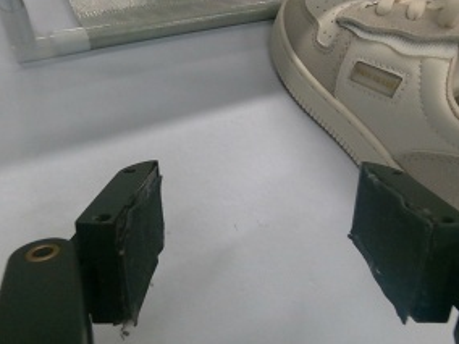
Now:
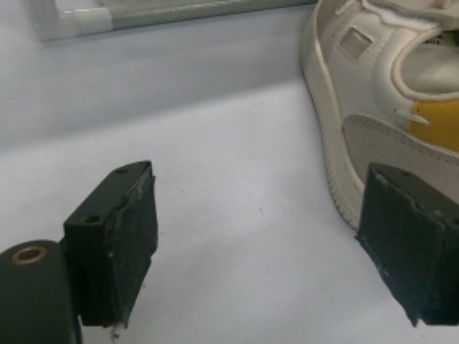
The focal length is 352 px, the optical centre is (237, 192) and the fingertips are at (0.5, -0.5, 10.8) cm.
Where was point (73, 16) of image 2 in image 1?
[50, 38]
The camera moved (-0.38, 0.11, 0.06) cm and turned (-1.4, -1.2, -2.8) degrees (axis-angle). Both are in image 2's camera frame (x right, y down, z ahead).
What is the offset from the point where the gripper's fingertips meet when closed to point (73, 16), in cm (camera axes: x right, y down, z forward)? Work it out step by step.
Same point in image 1: (50, 38)
Lens distortion: small
Corrected for the turn = (50, 38) rotated by (1.4, 1.2, 2.8) degrees = (65, 21)
Shift in x = 65 - 73 = -8 px, too small to triangulate
Depth by eye: about 17.0 cm
Right of the camera = (x - centre x) * depth / focal length = (73 - 237) * 17.0 / 352 = -7.9 cm
Down from the camera = (y - centre y) * depth / focal length = (16 - 192) * 17.0 / 352 = -8.5 cm
Offset = (right, down, depth) - fingertips = (-7.9, -8.5, 17.0) - (0.5, -0.5, 10.8) = (-8.4, -8.0, 6.2) cm
Between the fingers? no
